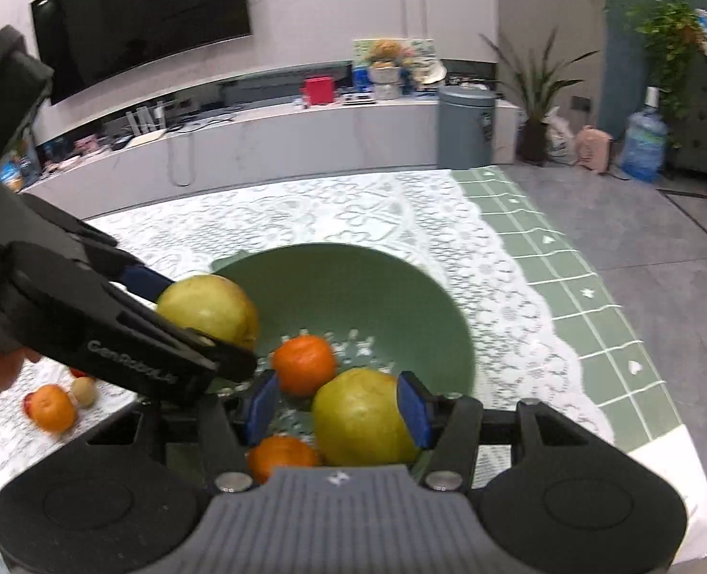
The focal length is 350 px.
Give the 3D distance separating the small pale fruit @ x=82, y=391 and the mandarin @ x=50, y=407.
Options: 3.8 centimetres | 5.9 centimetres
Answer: 3.8 centimetres
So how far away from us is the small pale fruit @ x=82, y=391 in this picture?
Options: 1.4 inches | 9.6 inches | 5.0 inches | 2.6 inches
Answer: 9.6 inches
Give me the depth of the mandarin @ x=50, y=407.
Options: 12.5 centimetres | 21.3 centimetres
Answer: 21.3 centimetres
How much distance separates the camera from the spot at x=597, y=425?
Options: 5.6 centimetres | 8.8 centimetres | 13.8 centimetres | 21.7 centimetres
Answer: 21.7 centimetres
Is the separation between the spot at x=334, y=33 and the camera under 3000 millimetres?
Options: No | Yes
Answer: Yes
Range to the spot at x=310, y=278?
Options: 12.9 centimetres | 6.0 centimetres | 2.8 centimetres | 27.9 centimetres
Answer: 27.9 centimetres
